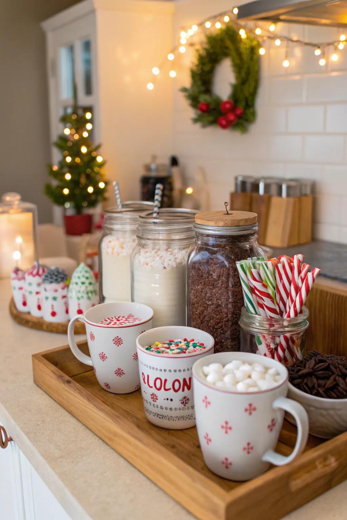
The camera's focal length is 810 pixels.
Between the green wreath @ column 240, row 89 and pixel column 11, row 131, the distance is 0.94 meters.
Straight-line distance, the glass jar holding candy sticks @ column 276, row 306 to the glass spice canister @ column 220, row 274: 0.08 meters.
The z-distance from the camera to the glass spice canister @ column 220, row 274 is 1.01 meters.
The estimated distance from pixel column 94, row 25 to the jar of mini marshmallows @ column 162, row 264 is 1.43 meters.
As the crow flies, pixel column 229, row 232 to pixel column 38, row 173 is 1.92 meters.
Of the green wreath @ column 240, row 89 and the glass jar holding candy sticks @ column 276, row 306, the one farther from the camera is the green wreath.
